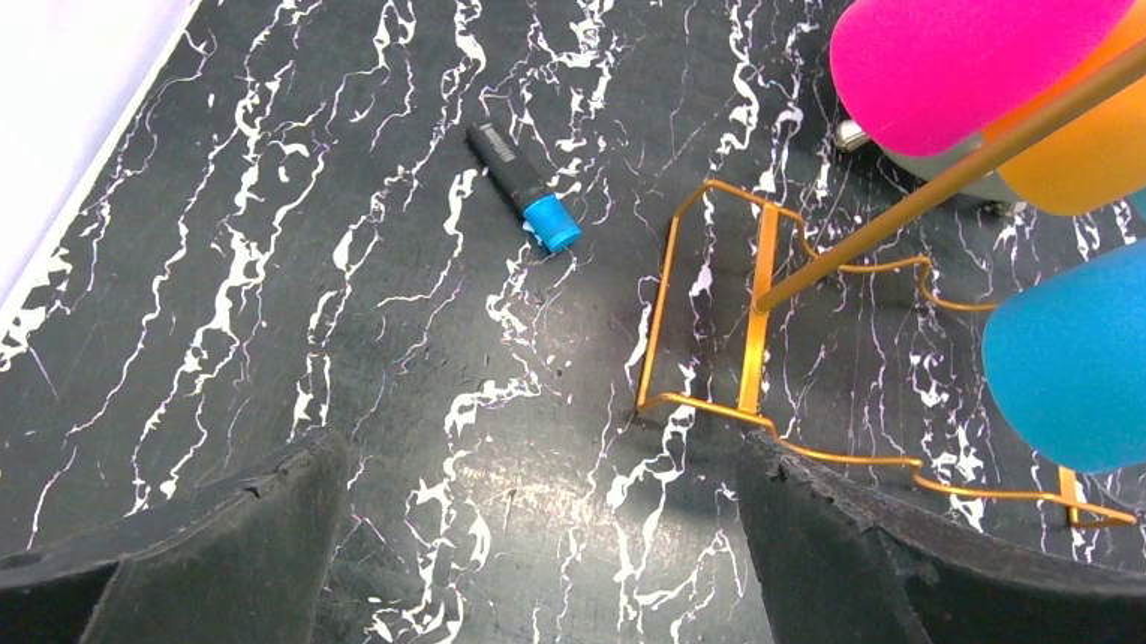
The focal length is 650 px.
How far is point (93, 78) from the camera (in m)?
0.386
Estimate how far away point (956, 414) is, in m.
0.473
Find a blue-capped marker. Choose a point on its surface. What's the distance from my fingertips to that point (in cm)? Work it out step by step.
Where the fingertips would meet: pixel (539, 443), depth ≈ 14.9 cm
Blue-capped marker: pixel (528, 187), depth ≈ 42.8 cm
Ahead = object depth − fingertip depth = 42.8 − 14.9 = 27.9 cm
Right of the fingertips ≈ -1.2 cm
Down from the fingertips ≈ -13.5 cm
Straight-line distance = √(ahead² + right² + down²) = √(27.9² + (-1.2)² + (-13.5)²) = 31.0 cm
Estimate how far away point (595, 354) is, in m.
0.421
